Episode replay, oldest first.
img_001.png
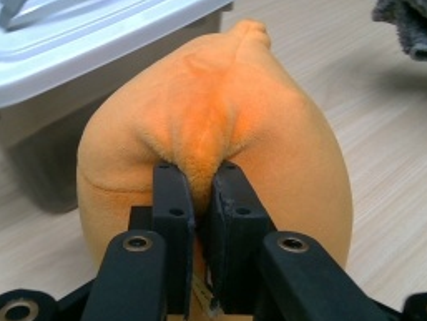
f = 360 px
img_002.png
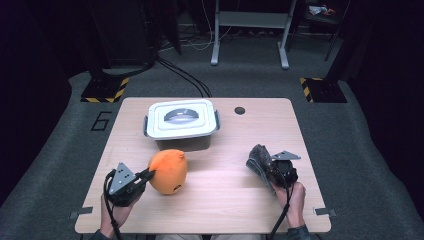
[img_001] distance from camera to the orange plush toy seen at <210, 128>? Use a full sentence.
The depth of the orange plush toy seen at <210, 128> is 9.7 cm.
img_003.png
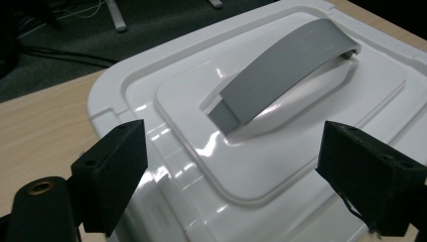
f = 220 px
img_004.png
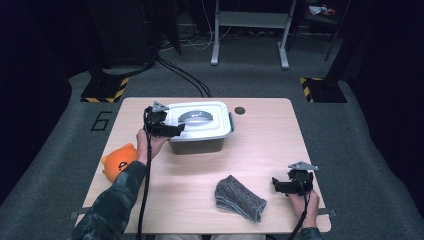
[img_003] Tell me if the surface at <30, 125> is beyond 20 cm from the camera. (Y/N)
Y
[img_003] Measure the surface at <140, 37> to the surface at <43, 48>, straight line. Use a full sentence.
distance from the surface at <140, 37> to the surface at <43, 48> is roughly 61.5 cm
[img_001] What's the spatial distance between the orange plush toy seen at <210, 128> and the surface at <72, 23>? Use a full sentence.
Taking depth into account, the orange plush toy seen at <210, 128> and the surface at <72, 23> are 18.5 cm apart.
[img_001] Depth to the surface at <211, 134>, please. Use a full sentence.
Along the camera's viewing axis, the surface at <211, 134> is 9.6 cm out.
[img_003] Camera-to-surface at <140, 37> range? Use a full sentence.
The estimated depth of the surface at <140, 37> from the camera is 149.0 cm.
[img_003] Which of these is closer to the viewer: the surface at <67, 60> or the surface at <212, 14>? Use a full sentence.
Looking at the surface at <67, 60> and the surface at <212, 14>, what sits nearer the lens is the surface at <67, 60>.
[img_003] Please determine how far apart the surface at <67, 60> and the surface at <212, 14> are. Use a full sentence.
The Euclidean distance from the surface at <67, 60> to the surface at <212, 14> measures 105.7 cm.
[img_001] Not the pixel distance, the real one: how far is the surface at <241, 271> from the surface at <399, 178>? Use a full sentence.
Going straight from the surface at <241, 271> to the surface at <399, 178> covers 28.0 cm.
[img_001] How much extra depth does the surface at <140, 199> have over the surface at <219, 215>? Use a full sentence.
The depth gap between the surface at <219, 215> and the farther surface at <140, 199> is 2.8 cm.
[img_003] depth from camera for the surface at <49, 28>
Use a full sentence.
The range from the camera to the surface at <49, 28> is 154.2 cm.
